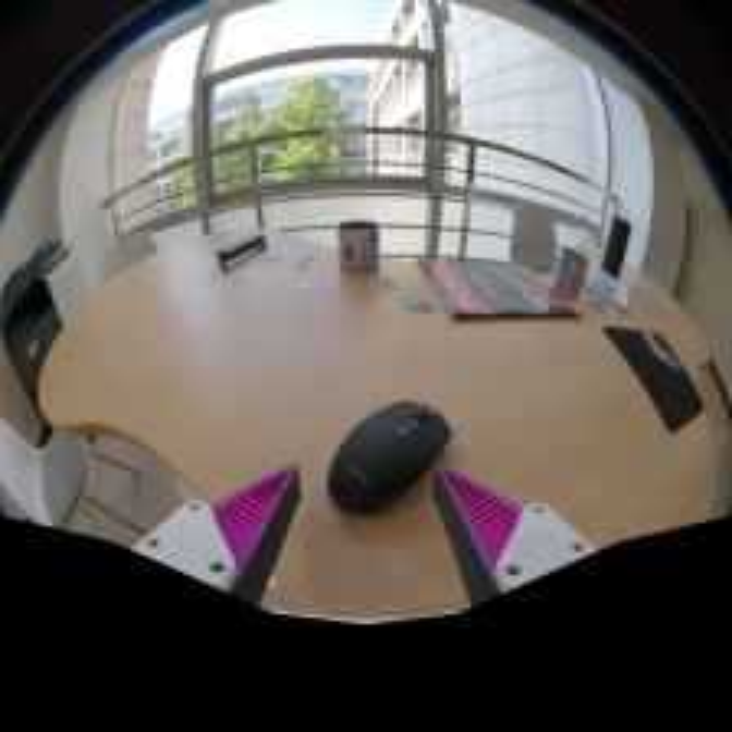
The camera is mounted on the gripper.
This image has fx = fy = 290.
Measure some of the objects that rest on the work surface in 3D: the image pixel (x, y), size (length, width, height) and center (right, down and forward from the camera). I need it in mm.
1. black computer mouse: [390, 449]; [101, 55, 37]; [17, 68, 205] mm

